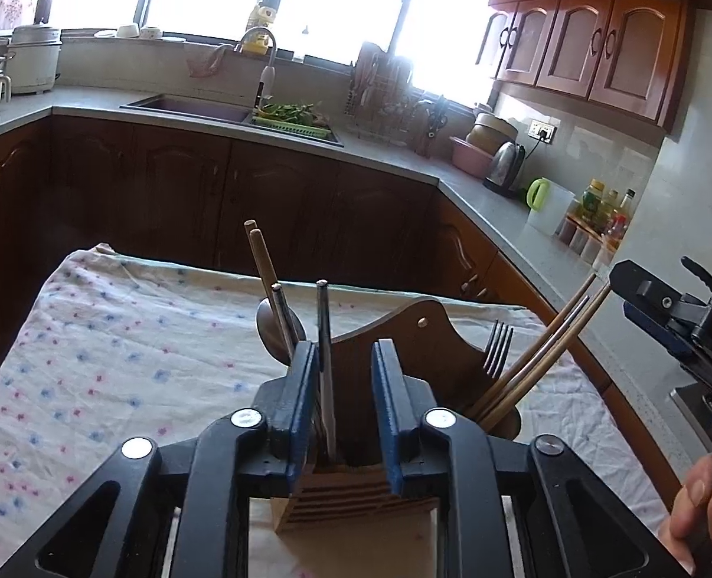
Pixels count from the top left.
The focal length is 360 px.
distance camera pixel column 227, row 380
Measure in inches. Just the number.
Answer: 13.2
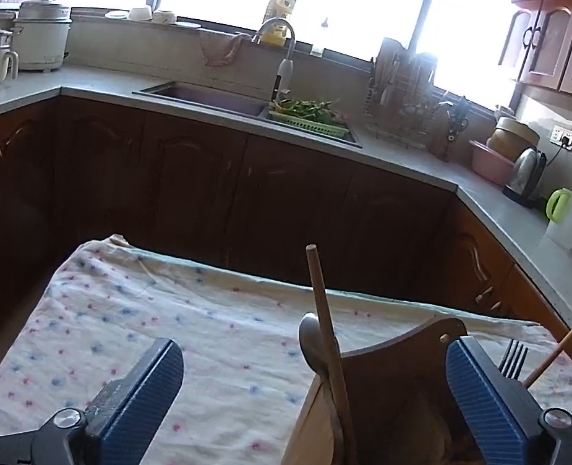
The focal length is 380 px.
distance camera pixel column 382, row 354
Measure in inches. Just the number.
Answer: 8.7
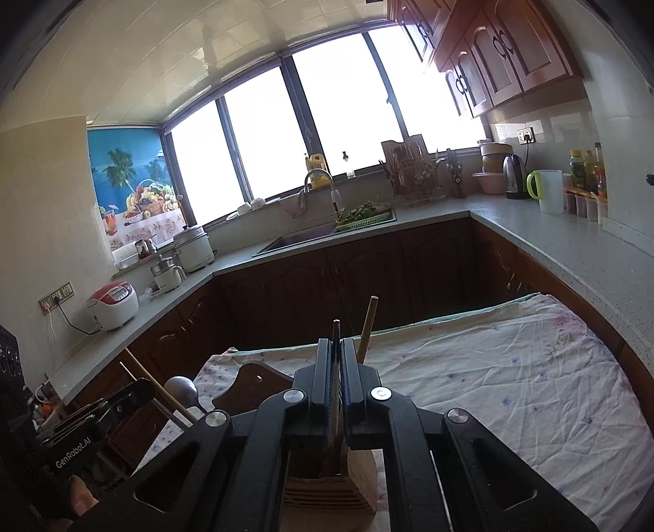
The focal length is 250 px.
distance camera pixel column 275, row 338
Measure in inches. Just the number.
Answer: 58.4
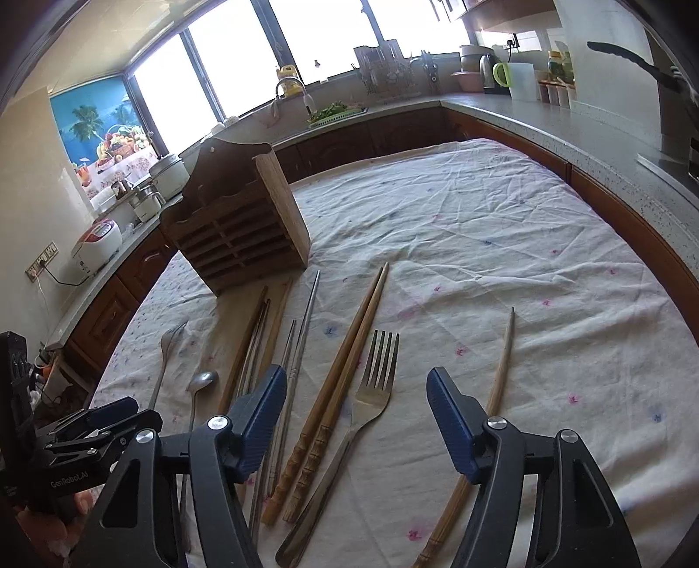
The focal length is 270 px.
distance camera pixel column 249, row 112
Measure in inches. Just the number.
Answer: 61.3
